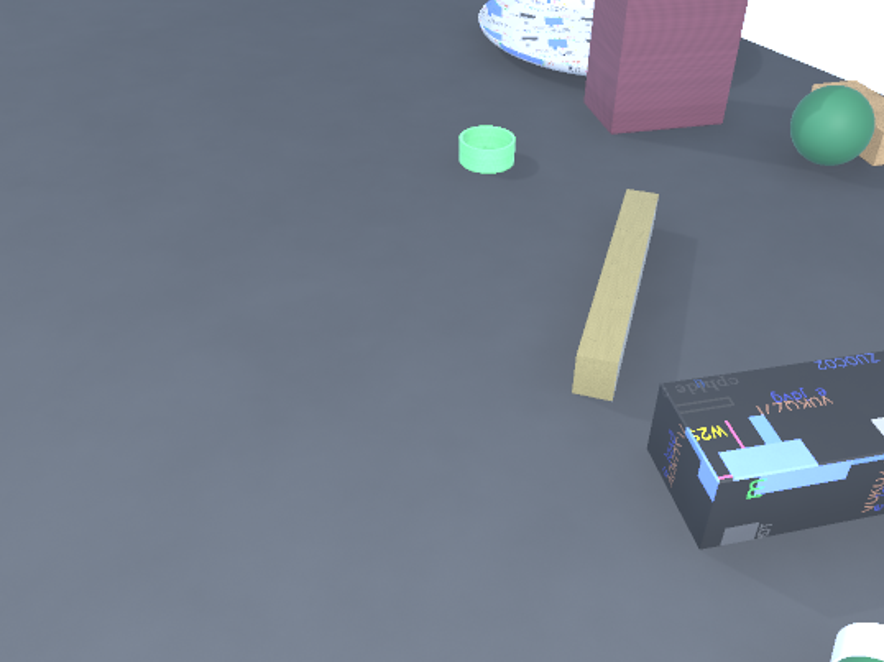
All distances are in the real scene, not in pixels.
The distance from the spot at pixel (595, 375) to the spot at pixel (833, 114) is 30.4 cm.
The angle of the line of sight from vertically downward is 51 degrees.
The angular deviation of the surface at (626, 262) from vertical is 90 degrees.
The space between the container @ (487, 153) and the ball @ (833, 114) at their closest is 20.0 cm.
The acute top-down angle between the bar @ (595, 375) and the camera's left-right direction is 72 degrees.
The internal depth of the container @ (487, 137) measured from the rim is 1.6 cm.
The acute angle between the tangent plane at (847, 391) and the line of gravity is 90 degrees.
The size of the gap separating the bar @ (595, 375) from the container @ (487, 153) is 9.9 cm.
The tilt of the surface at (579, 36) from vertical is 90 degrees.
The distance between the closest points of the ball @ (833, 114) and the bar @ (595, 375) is 14.4 cm.
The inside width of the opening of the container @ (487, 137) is 3.6 cm.
